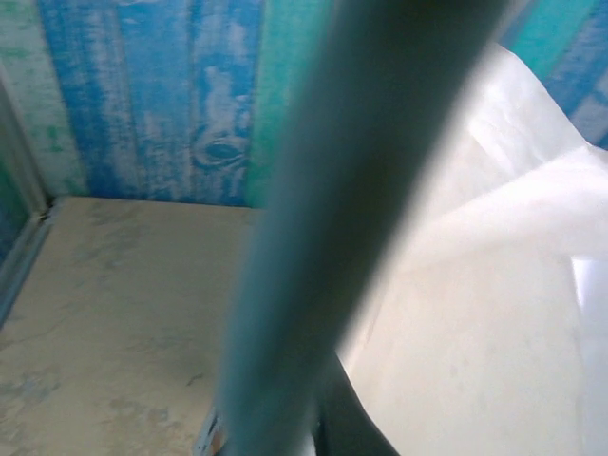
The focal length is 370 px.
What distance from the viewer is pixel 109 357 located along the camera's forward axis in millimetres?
493

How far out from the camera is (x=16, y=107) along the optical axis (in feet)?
1.828

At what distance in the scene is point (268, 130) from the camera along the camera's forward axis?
63.6cm

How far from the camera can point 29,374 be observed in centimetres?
46.1

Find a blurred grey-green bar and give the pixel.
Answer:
[313, 237]

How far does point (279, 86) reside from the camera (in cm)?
58.2

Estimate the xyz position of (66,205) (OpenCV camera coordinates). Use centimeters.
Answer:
(-42.1, -4.0, 64.8)

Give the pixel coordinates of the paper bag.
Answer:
(494, 313)

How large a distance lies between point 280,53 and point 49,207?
1.629ft

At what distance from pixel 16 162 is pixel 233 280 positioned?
0.399m

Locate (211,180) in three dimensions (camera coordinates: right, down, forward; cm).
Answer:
(-17.8, -9.1, 69.8)

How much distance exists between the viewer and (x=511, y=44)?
0.561m

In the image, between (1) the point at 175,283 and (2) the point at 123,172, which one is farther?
(2) the point at 123,172

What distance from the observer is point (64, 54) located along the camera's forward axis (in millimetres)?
513

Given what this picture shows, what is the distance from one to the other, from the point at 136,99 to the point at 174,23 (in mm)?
135

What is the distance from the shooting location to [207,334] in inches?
21.30

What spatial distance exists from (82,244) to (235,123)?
1.051 ft

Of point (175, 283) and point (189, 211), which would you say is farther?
point (189, 211)

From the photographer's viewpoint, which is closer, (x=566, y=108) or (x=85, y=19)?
(x=85, y=19)
